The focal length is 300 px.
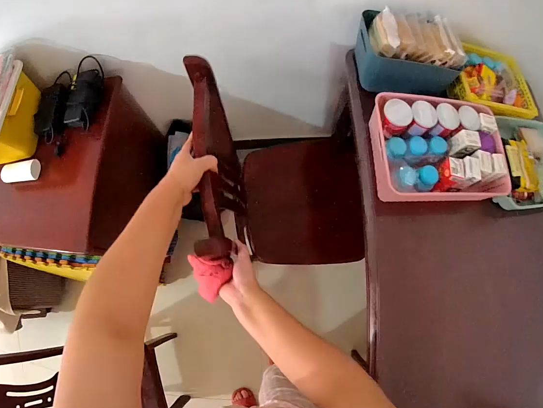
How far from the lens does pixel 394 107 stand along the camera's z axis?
581 millimetres

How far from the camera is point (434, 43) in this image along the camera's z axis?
0.56 meters

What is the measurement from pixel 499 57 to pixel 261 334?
1.01 m

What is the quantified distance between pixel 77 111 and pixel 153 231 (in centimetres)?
60.7

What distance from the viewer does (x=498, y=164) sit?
547 mm

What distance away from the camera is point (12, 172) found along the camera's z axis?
702 mm

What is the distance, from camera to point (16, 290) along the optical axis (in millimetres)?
904

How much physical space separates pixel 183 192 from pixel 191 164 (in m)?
0.06

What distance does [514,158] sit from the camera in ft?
1.90

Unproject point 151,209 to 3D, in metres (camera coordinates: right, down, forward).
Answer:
(-0.168, 0.008, 0.397)

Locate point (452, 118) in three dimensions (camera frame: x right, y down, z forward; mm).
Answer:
(421, -199, 582)

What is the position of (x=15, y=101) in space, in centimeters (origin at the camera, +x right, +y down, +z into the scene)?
(-75.4, -30.5, 59.7)

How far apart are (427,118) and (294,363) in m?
0.56

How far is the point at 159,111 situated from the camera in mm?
1032

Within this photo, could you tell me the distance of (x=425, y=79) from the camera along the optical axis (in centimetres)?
67.0

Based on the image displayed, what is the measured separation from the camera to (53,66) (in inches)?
27.60
